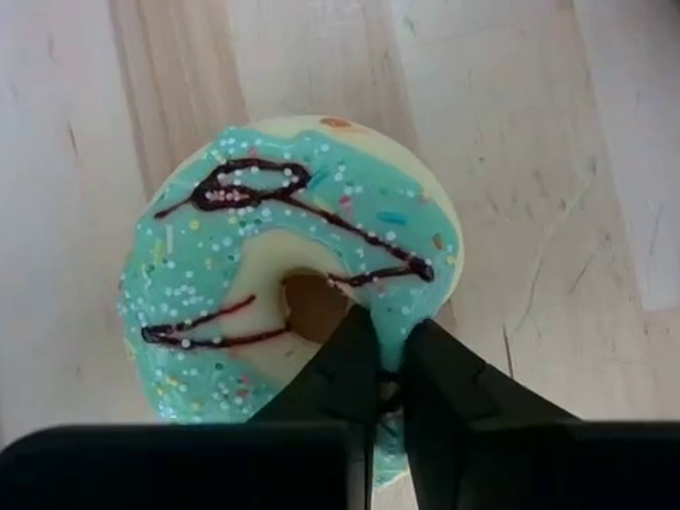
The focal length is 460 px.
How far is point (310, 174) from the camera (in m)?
0.092
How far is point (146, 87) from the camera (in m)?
0.129
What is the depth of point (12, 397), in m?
0.133
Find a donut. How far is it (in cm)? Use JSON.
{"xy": [302, 196], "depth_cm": 9.2}
